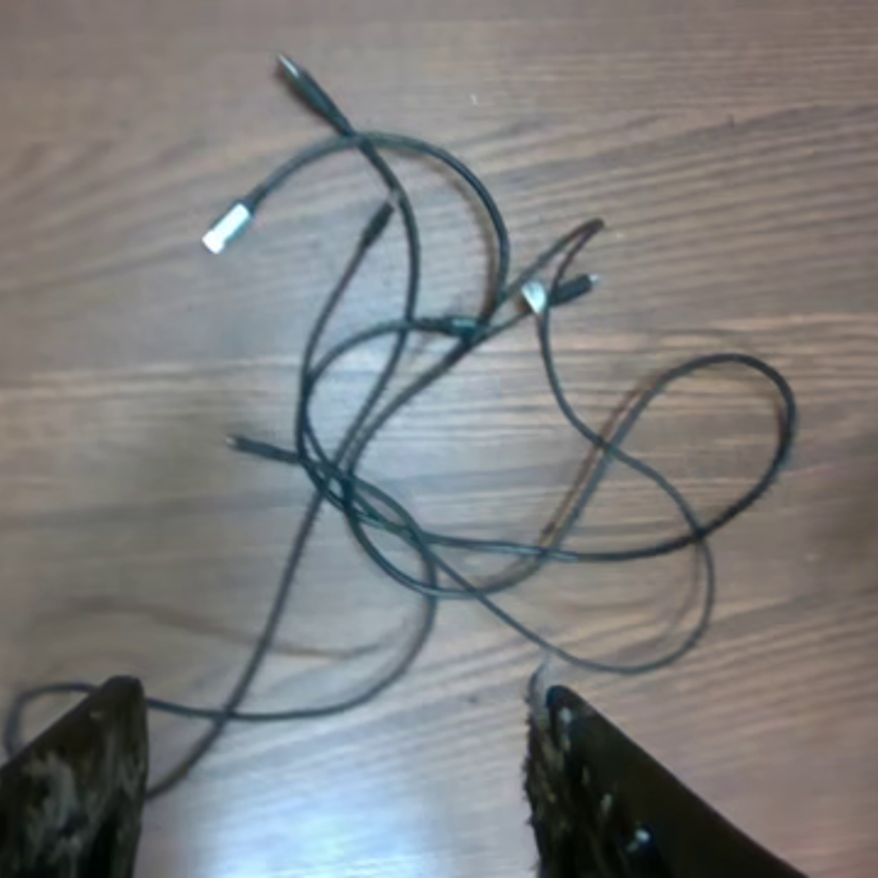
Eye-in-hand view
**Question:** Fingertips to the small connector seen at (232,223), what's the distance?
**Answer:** approx. 36.8 centimeters

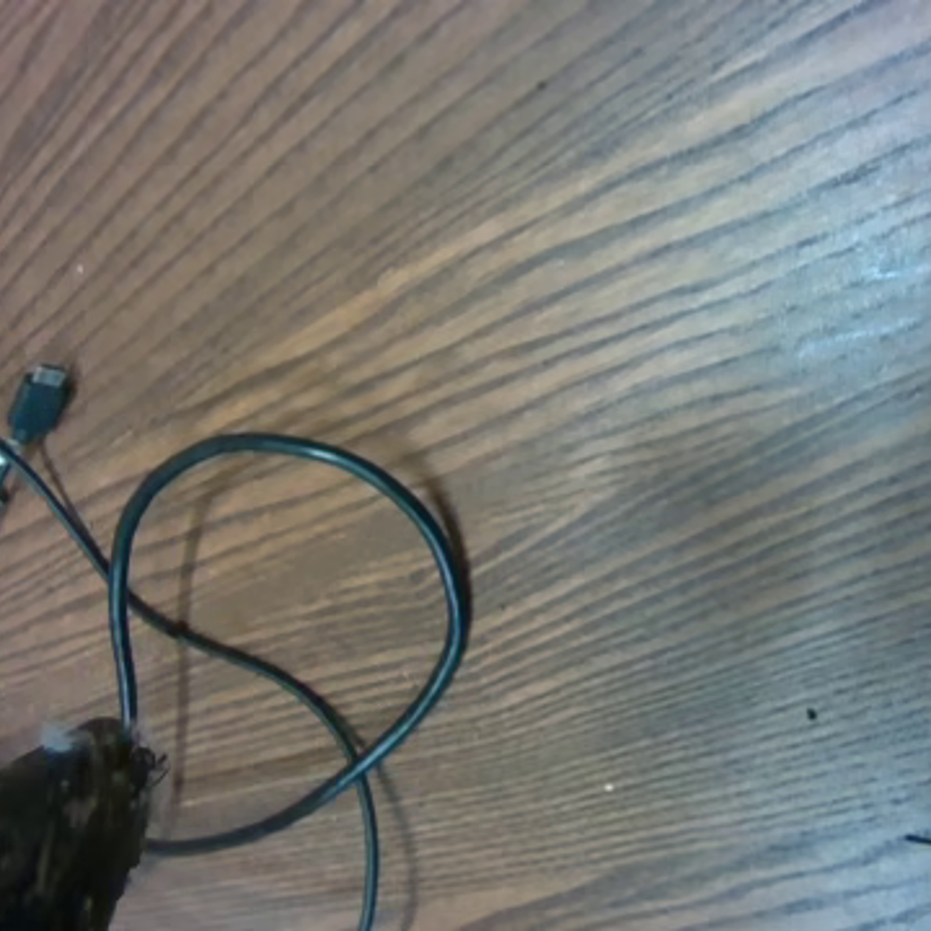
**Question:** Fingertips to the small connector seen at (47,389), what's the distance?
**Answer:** approx. 24.8 centimeters

